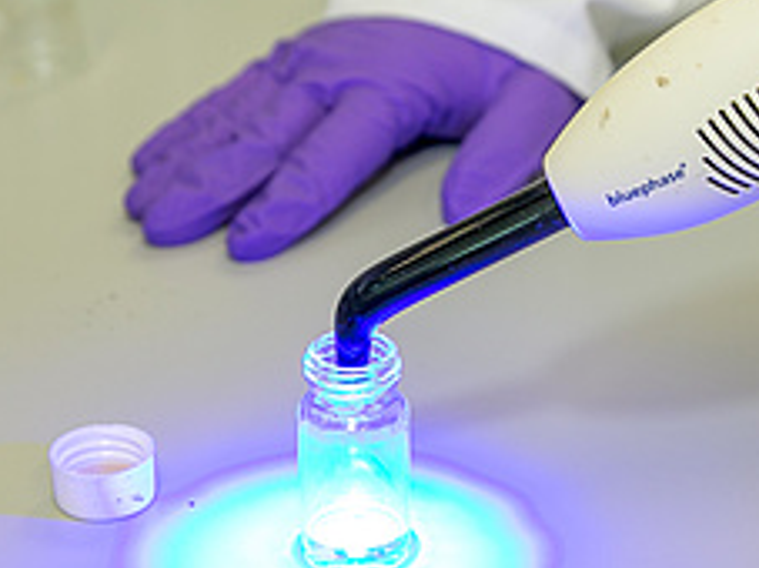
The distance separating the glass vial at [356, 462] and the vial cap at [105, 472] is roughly 6.5 cm.
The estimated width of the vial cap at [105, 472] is 2.4 cm.
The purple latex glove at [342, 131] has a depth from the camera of 86.9 cm.
